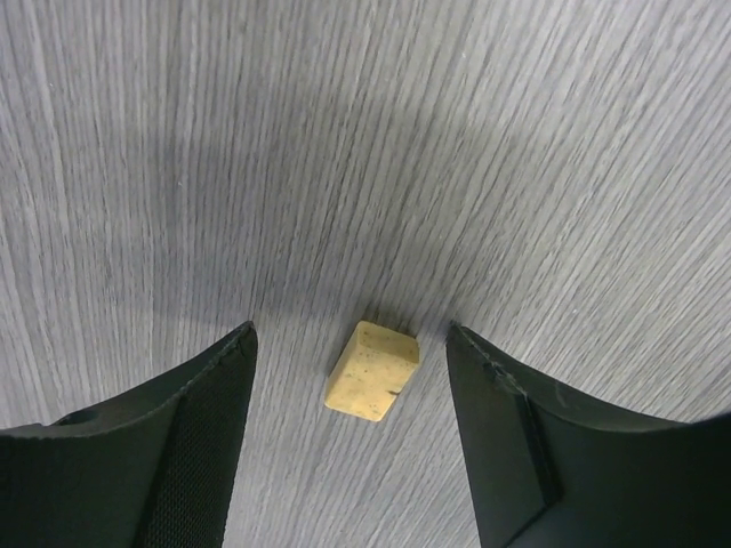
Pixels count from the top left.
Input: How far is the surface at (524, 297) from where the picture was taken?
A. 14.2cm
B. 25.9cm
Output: A.
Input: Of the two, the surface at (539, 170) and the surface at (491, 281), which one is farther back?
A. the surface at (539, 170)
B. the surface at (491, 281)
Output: B.
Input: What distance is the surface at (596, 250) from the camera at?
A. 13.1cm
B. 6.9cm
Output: A.
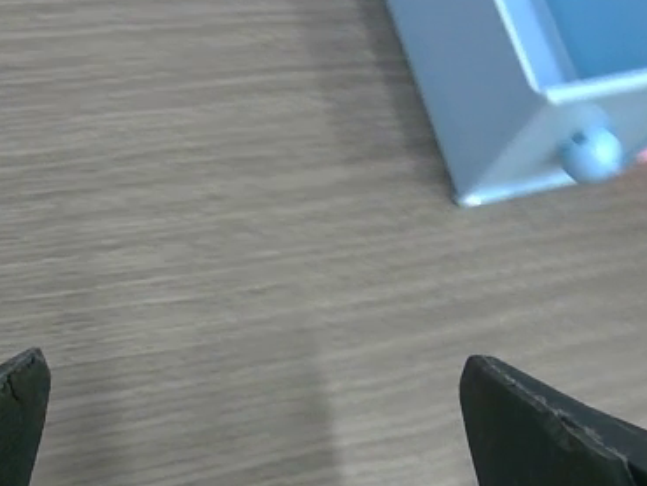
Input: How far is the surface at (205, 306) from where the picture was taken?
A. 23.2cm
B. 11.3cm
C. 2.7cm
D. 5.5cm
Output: A.
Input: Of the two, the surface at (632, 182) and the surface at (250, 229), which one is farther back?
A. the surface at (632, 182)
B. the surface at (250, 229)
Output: A.
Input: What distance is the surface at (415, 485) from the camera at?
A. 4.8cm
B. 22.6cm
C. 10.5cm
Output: B.
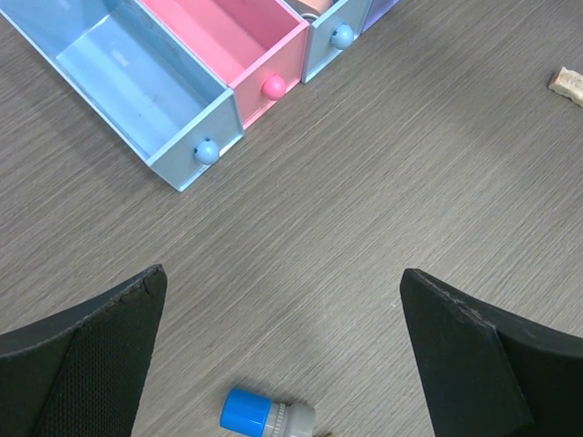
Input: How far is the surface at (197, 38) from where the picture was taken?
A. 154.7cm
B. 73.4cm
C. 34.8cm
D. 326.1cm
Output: C.
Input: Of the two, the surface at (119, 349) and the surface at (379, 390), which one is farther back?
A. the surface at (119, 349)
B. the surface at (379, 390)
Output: B.
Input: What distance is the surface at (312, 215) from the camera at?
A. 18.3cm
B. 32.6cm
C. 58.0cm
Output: B.
